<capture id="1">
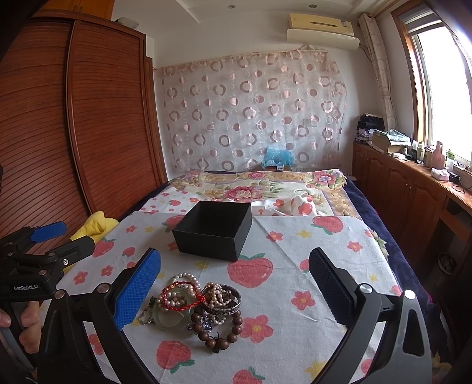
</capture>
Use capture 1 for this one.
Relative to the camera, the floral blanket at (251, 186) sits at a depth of 4 ft.
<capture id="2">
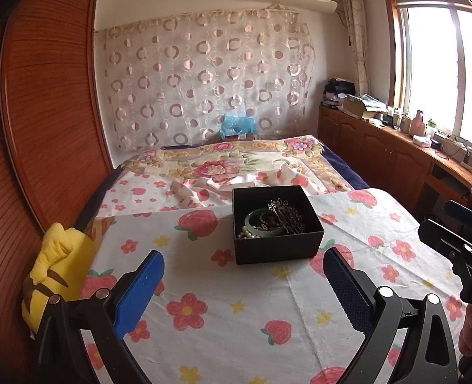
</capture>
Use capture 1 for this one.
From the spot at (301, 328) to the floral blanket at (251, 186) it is 4 ft.
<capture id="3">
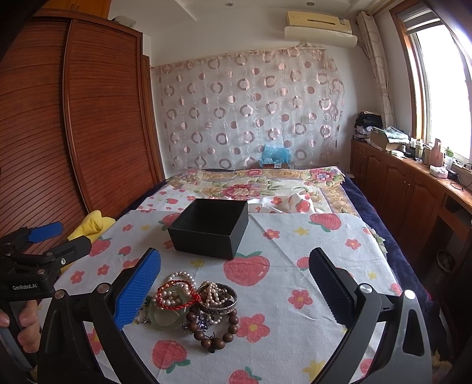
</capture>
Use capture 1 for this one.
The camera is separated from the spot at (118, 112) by 3 ft.
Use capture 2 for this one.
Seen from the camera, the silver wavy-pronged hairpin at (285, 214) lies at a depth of 1 ft.
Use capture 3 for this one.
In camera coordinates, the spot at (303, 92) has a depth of 6 ft.
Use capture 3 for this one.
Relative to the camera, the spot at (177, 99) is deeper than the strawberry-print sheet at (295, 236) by 5 ft.
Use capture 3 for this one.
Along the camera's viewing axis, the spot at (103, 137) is 3 ft out.
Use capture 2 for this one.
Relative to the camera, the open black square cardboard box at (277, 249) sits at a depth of 1 ft.
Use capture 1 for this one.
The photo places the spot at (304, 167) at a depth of 7 ft.
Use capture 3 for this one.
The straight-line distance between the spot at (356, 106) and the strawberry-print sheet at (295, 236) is 7 ft.
